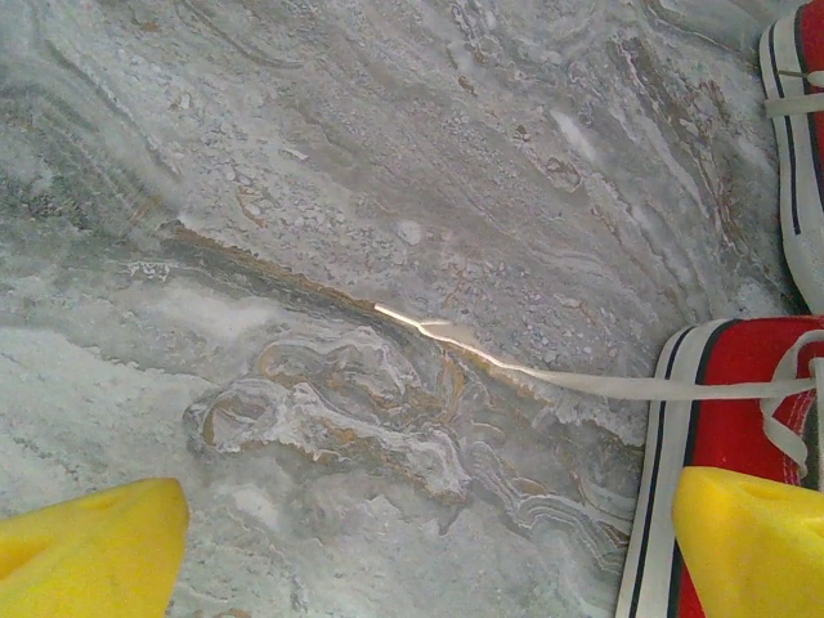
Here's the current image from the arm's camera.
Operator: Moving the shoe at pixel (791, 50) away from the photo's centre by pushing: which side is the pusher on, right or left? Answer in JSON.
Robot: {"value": "left"}
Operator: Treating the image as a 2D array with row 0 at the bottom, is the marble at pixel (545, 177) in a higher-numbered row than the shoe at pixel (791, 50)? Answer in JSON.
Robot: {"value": "no"}
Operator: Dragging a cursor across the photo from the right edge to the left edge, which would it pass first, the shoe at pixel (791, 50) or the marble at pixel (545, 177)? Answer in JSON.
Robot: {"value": "the shoe"}
